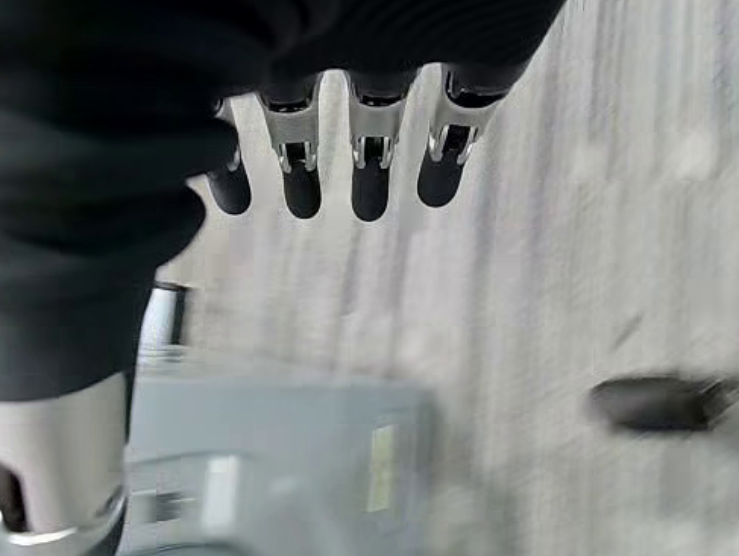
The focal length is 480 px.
In the depth comparison of the spot at pixel <405, 312> and the spot at pixel <589, 511>, the closer one is the spot at pixel <589, 511>.
Relative to the camera, the spot at pixel <226, 313> sits at a depth of 92.1 centimeters.
Between the spot at pixel <589, 511> and the spot at pixel <545, 296>, the distance is 25.9 centimeters.
The camera's distance to the spot at pixel <518, 410> comes out to 61.8 centimeters.
